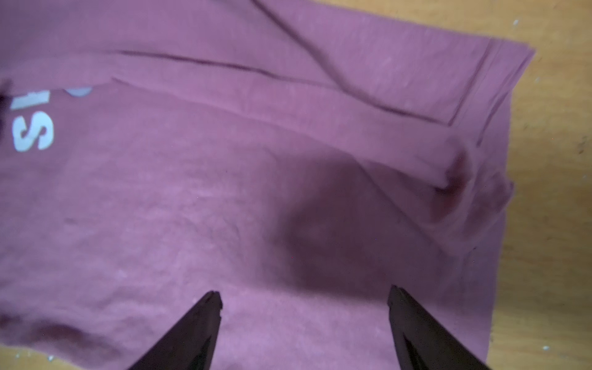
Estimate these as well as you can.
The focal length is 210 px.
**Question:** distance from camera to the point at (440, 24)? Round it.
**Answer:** From the lens, the point at (440, 24) is about 6 in away.

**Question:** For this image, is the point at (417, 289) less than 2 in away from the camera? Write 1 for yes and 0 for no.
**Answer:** 0

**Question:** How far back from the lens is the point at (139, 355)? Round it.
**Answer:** The estimated depth of the point at (139, 355) from the camera is 5 in.

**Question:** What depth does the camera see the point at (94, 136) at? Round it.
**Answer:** In camera coordinates, the point at (94, 136) has a depth of 6 in.

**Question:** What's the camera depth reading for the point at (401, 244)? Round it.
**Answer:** Measured from the camera, the point at (401, 244) is 5 in away.

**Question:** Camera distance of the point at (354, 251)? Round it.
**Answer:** The photo places the point at (354, 251) at a depth of 5 in.

